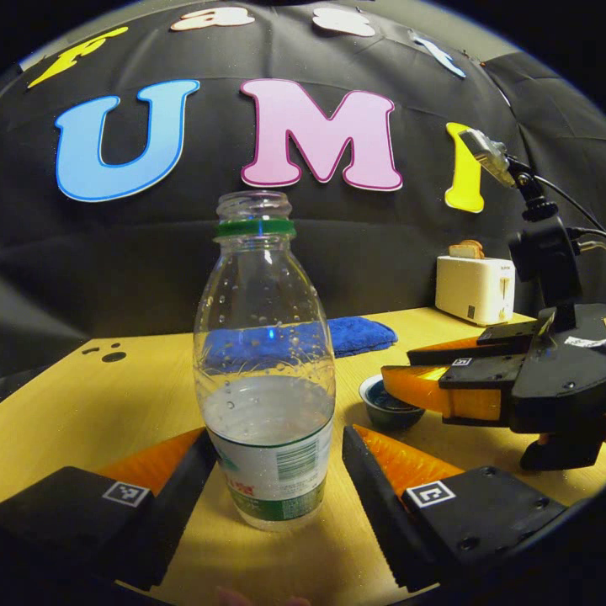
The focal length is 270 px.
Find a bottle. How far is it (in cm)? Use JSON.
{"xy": [263, 342], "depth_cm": 9.8}
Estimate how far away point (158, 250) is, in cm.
49.0
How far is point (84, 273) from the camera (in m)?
0.476
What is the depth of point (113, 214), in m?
0.435
